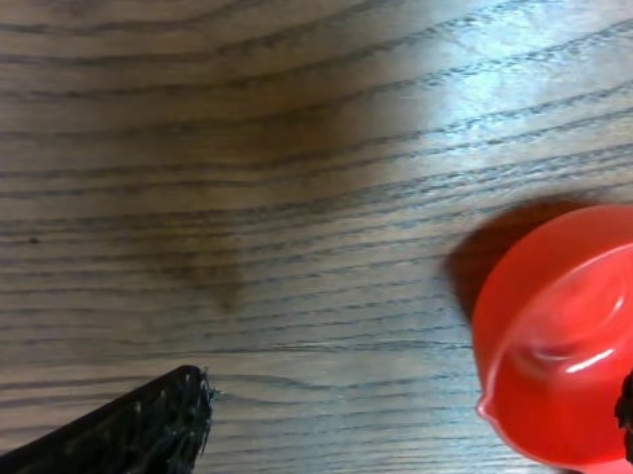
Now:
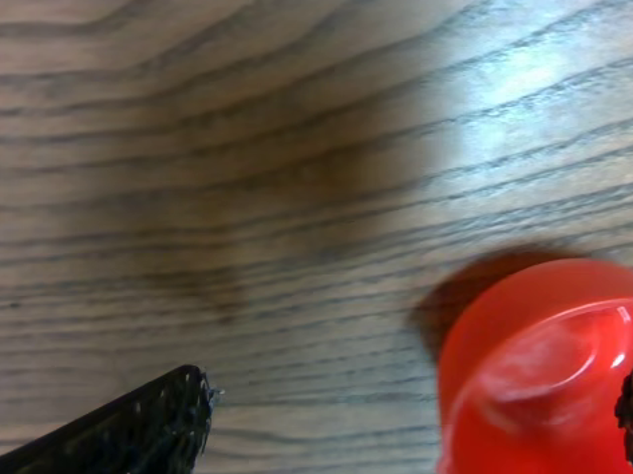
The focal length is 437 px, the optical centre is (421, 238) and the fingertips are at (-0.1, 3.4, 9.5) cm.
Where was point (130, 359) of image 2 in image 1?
[155, 300]
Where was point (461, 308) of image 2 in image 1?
[493, 256]
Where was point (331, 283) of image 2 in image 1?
[364, 226]
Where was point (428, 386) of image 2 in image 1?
[455, 335]
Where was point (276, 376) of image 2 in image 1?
[302, 322]
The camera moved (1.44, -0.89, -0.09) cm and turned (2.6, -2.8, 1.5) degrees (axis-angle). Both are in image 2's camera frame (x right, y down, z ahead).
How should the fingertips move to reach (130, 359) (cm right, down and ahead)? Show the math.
Match in image 1: (155, 300)
Lens distortion: small
Without the rotation = (155, 300) rotated by (-2.6, 2.8, -1.5) degrees = (183, 325)
Disparity in x = 183 - 130 = 53 px
Pixels from centre = 183 - 421 = -238 px
Depth = (focal length * move right - pixels from centre * move ahead) / disparity = (437 * 1.44 - (-238) * (-0.09)) / 53 = (629.28 - 21.42) / 53 = 607.86 / 53 = 11.5 cm
Right of the camera = (x - centre x) * depth / focal length = (130 - 421) * 11.5 / 437 = -7.7 cm
Down from the camera = (y - centre y) * depth / focal length = (359 - 238) * 11.5 / 437 = 3.2 cm
From the fingertips = (right, down, depth) - fingertips = (-7.7, 3.2, 11.5) - (-0.1, 3.4, 9.5) = (-7.6, -0.2, 2.0) cm
If I closed now, would that point be between the fingertips? no
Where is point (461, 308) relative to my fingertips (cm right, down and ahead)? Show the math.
Match in image 1: (493, 256)
Lens distortion: small
Without the rotation = (493, 256) rotated by (-2.6, 2.8, -1.5) degrees = (516, 274)
Disparity in x = 516 - 461 = 55 px
Pixels from centre = 516 - 421 = 95 px
Depth = (focal length * move right - pixels from centre * move ahead) / disparity = (437 * 1.44 - 95 * (-0.09)) / 55 = (629.28 - (-8.55)) / 55 = 637.83 / 55 = 11.6 cm
Right of the camera = (x - centre x) * depth / focal length = (461 - 421) * 11.6 / 437 = 1.1 cm
Down from the camera = (y - centre y) * depth / focal length = (308 - 238) * 11.6 / 437 = 1.9 cm
From the fingertips = (right, down, depth) - fingertips = (1.1, 1.9, 11.6) - (-0.1, 3.4, 9.5) = (1.2, -1.5, 2.1) cm
If I closed now, would that point be between the fingertips? no
